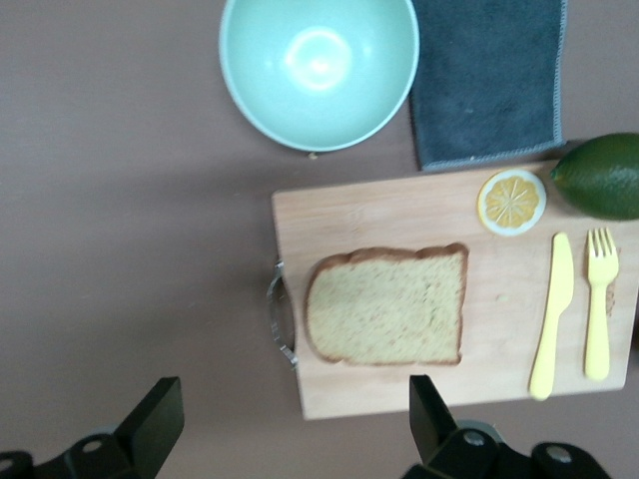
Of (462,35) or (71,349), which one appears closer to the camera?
(462,35)

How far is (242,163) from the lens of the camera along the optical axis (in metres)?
0.33

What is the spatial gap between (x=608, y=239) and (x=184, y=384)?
430mm

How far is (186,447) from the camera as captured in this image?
1.381 feet

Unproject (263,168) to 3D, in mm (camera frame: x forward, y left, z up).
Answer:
(335, 51, 63)

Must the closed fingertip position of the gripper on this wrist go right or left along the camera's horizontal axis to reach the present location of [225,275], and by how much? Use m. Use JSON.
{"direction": "left", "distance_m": 0.080}

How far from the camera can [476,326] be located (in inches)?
14.57

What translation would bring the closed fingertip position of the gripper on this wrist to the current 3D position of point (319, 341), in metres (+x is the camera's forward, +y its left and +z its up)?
(0.209, -0.009, -0.038)

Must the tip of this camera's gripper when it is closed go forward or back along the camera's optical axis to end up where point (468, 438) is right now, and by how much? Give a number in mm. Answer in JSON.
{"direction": "back", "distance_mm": 61}

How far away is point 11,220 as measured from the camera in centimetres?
34.5

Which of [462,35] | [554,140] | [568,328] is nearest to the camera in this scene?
[462,35]

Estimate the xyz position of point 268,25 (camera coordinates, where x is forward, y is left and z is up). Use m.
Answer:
(0.284, 0.040, 0.160)

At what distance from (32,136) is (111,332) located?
19.2cm

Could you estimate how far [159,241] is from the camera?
0.35 m

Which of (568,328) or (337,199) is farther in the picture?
(568,328)

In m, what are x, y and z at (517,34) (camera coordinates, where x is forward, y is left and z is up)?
(0.302, -0.155, 0.163)

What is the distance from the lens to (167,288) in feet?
1.20

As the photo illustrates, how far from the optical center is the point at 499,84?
312 mm

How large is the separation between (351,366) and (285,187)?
0.19 m

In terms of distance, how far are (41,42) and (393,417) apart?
0.47 metres

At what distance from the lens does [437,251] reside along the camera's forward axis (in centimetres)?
34.6

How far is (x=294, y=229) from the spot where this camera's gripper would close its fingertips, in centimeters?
19.1

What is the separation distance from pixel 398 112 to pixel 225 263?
8.08 inches

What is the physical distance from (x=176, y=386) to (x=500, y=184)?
0.968 feet

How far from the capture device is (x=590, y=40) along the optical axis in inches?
12.10

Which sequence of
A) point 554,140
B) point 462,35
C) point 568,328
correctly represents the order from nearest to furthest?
point 462,35 < point 554,140 < point 568,328
